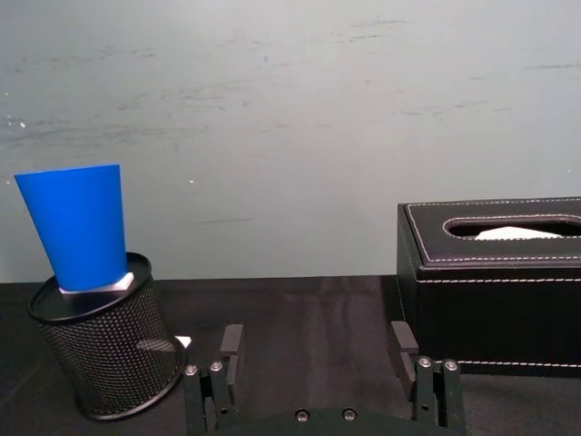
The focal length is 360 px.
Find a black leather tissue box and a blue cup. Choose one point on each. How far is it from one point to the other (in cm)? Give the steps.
Black leather tissue box: at (496, 281), depth ≈ 24.0 cm
Blue cup: at (77, 228), depth ≈ 22.6 cm
Offset across the image ≈ 27.7 cm
Depth offset = 24.0 − 22.6 = 1.4 cm
Total distance = √(offset across the image² + depth offset²) = √(27.7² + 1.4²) = 27.7 cm
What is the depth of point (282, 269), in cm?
77.6
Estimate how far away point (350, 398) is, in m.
0.264
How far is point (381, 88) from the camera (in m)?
0.612
